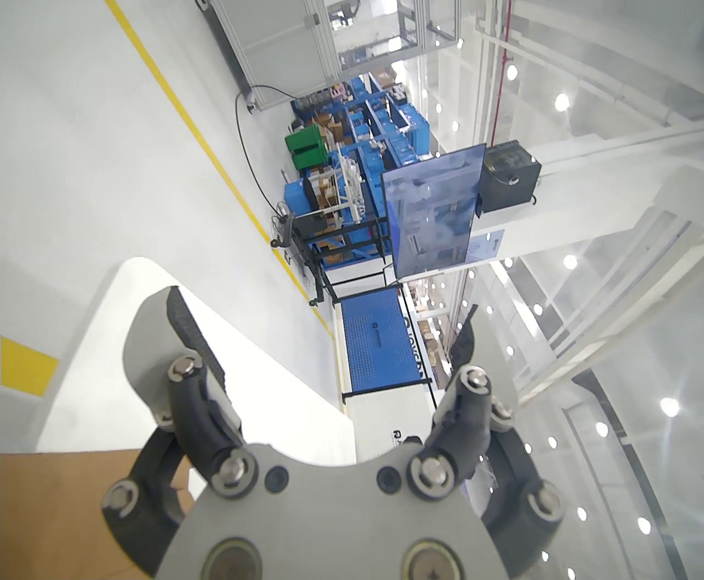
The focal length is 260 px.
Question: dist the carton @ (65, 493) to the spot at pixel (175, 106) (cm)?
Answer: ~182 cm

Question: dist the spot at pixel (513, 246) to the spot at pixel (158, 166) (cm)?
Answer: ~385 cm

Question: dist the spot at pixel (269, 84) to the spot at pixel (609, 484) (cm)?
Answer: ~717 cm

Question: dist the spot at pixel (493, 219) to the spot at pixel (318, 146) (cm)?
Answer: ~266 cm

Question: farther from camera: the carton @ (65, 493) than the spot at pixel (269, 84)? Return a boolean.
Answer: false

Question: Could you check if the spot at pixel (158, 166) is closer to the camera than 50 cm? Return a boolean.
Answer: false

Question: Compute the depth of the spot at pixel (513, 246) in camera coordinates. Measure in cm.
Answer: ~339 cm

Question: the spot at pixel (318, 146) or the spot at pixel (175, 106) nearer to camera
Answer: the spot at pixel (175, 106)

